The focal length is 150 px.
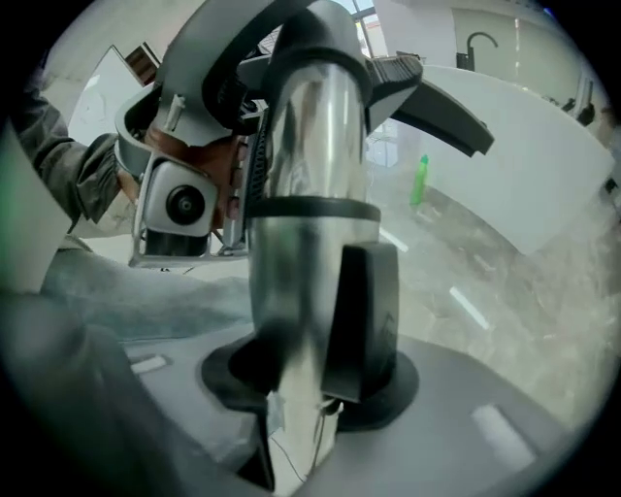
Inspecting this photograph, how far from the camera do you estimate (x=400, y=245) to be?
54.6 cm

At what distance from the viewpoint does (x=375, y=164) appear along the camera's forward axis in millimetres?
835

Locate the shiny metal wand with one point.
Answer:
(311, 146)
